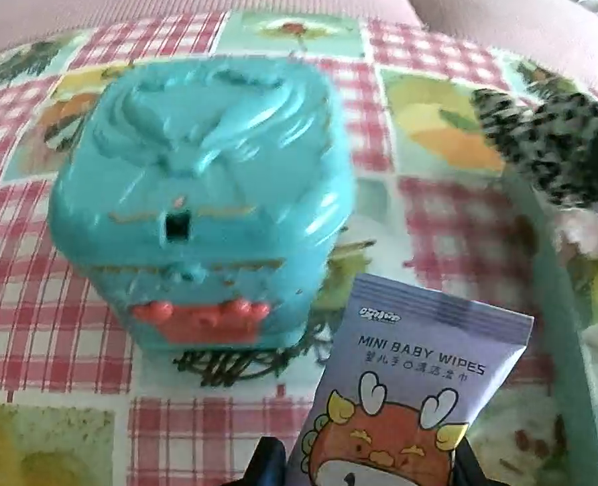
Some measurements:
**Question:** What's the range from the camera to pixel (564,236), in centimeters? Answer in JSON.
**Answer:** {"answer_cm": 16.4}

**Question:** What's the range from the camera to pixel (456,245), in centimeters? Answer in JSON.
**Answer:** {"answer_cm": 20.1}

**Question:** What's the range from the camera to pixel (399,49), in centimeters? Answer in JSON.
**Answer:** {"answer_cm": 31.8}

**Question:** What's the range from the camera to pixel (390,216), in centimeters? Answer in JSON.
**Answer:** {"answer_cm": 20.8}

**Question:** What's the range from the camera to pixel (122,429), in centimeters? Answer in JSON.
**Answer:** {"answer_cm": 13.9}

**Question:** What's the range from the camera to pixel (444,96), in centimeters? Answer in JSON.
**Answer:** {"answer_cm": 28.3}

